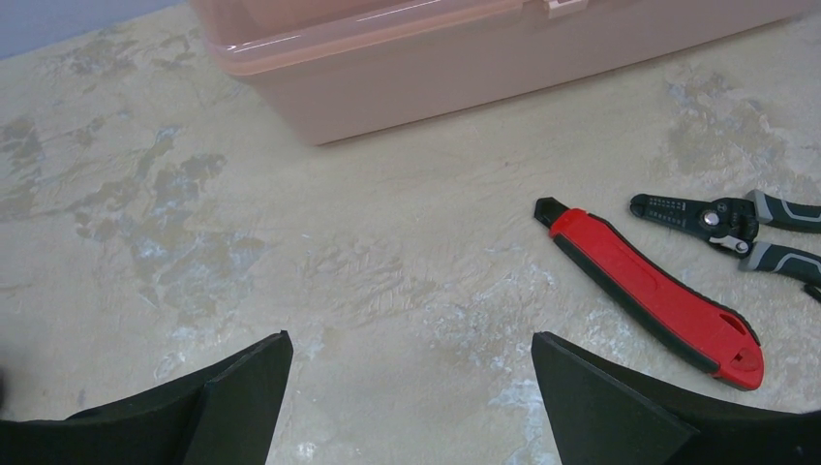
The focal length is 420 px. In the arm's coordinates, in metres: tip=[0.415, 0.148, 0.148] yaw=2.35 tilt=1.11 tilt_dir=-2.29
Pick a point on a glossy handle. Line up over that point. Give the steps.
Glossy handle: pixel (788, 215)
Where the gripper would land: (441, 368)
Gap right in the picture ≈ 0.227 m
Gap up in the picture ≈ 0.089 m
Picture right, in the arm's axes = (cos(yaw), sin(yaw)) = (cos(2.35), sin(2.35)) = (-0.703, 0.711)
Picture up, in the arm's axes = (-sin(yaw), cos(yaw)) = (-0.711, -0.703)
Move = gap right · picture right + gap up · picture up = 0.227 · (-0.703, 0.711) + 0.089 · (-0.711, -0.703) = (-0.223, 0.099) m
Target = tip + move = (0.415, 0.148) + (-0.223, 0.099) = (0.192, 0.247) m
Distance to move = √((-0.223)² + 0.099²) = 0.244 m
Lined up before moving (within 0.02 m)? 0.244 ≥ 0.02, so no
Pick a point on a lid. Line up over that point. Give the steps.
Lid: pixel (266, 34)
Where the gripper would land: (441, 368)
Gap right in the picture ≈ -0.078 m
Gap up in the picture ≈ 0.160 m
Picture right, in the arm's axes = (cos(yaw), sin(yaw)) = (cos(2.35), sin(2.35)) = (-0.703, 0.711)
Picture up, in the arm's axes = (-sin(yaw), cos(yaw)) = (-0.711, -0.703)
Move = gap right · picture right + gap up · picture up = -0.078 · (-0.703, 0.711) + 0.160 · (-0.711, -0.703) = (-0.059, -0.168) m
Target = tip + move = (0.415, 0.148) + (-0.059, -0.168) = (0.356, -0.020) m
Distance to move = √((-0.059)² + (-0.168)²) = 0.178 m
Lined up before moving (within 0.02 m)? 0.178 ≥ 0.02, so no
